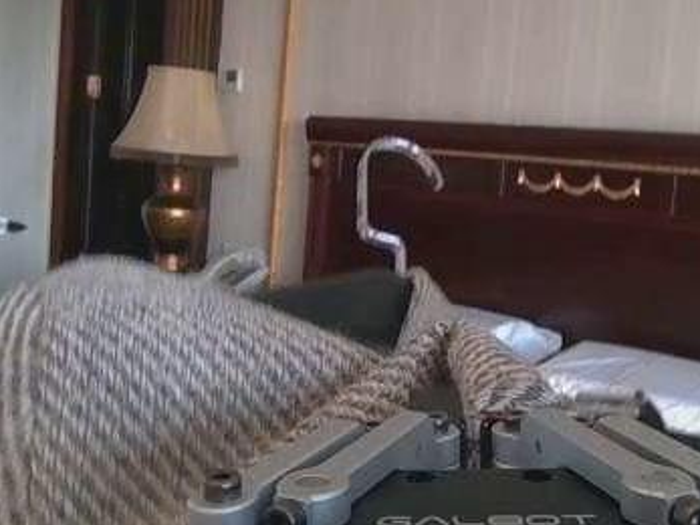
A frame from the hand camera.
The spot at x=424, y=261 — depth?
7.7 ft
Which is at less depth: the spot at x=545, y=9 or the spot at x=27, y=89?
the spot at x=545, y=9
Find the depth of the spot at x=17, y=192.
12.3 ft
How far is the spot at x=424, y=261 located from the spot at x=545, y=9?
2.6 ft
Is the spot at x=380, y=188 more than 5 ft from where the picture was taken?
yes
